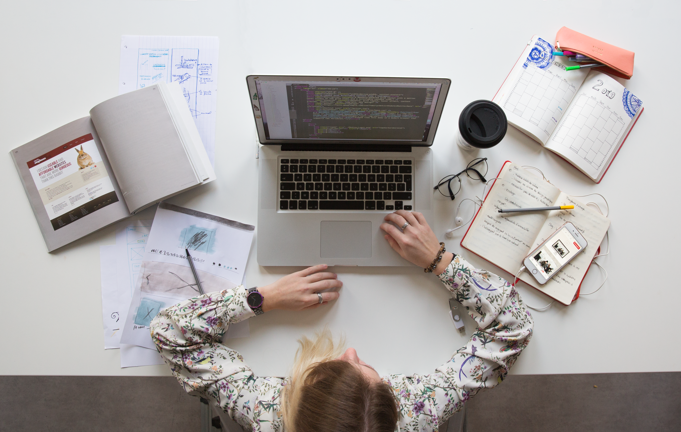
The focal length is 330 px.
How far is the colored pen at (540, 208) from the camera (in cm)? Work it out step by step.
Opposite edges: (498, 211), (574, 207)
Physical size across the view ≈ 20.4 cm
Size in the image = √((574 - 498)² + (211 - 207)²) = 76 px
Depth = focal length × physical size / size in the image = 330 × 20.4 / 76 = 88.6 cm
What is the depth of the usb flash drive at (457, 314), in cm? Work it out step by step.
Opposite edges: (453, 298), (461, 335)
Physical size across the view ≈ 9.7 cm
Size in the image = √((461 - 453)² + (335 - 298)²) = 38 px
Depth = focal length × physical size / size in the image = 330 × 9.7 / 38 = 84.2 cm
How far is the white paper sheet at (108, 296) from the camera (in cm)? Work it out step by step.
Opposite edges: (108, 245), (112, 348)
Physical size across the view ≈ 27.3 cm
Size in the image = √((112 - 108)² + (348 - 245)²) = 103 px
Depth = focal length × physical size / size in the image = 330 × 27.3 / 103 = 87.5 cm
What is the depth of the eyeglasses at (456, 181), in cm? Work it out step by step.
Opposite edges: (435, 189), (487, 158)
Physical size across the view ≈ 16.9 cm
Size in the image = √((487 - 435)² + (189 - 158)²) = 61 px
Depth = focal length × physical size / size in the image = 330 × 16.9 / 61 = 91.4 cm
